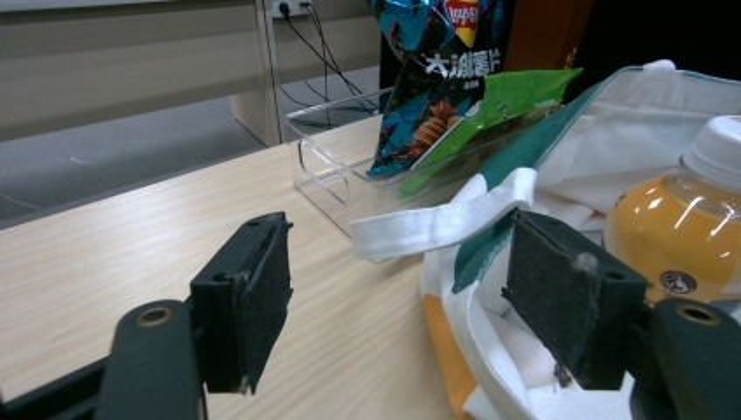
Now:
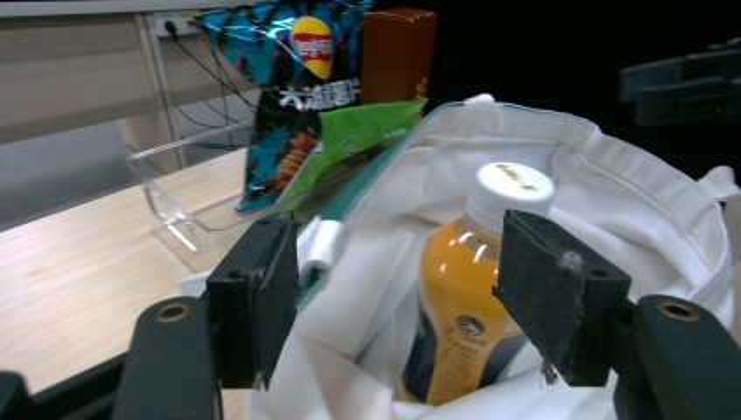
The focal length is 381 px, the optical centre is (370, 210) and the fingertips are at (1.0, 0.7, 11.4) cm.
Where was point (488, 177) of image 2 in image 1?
[722, 130]
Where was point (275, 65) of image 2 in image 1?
[425, 32]
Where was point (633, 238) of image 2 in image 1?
out of view
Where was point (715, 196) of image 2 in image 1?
out of view
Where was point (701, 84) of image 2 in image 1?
out of view
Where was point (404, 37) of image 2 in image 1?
[564, 3]
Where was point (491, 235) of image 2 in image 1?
[721, 187]
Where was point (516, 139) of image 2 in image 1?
[686, 112]
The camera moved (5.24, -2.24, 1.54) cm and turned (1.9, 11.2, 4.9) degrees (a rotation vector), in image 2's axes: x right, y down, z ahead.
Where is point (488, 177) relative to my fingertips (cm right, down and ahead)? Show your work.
In image 1: (722, 130)
Lens distortion: small
With the camera's turn undone = (722, 130) rotated by (-1.9, -11.2, -4.9) degrees = (596, 131)
Shift in x = 596 − 488 = 108 px
Pixels from centre = 596 − 370 = 226 px
Depth = (focal length × move right − pixels from centre × move ahead) / shift = (381 × 5.24 − 226 × 1.54) / 108 = (1996.44 − 348.04) / 108 = 1648.4 / 108 = 15.3 cm
Right of the camera = (x − centre x) × depth / focal length = (488 − 370) × 15.3 / 381 = 4.7 cm
Down from the camera = (y − centre y) × depth / focal length = (177 − 210) × 15.3 / 381 = -1.3 cm
From the fingertips = (right, down, depth) − fingertips = (4.7, -1.3, 15.3) − (1.0, 0.7, 11.4) = (3.7, -2.0, 3.9) cm
Between the fingers? no
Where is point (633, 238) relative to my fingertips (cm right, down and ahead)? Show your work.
In image 1: out of view, so can't triangulate
Depth ≈ 28.1 cm
Right of the camera ≈ 19.6 cm
Down from the camera ≈ 2.1 cm
From the fingertips = (right, down, depth) − fingertips = (19.6, 2.1, 28.1) − (1.0, 0.7, 11.4) = (18.6, 1.4, 16.7) cm
Between the fingers? no
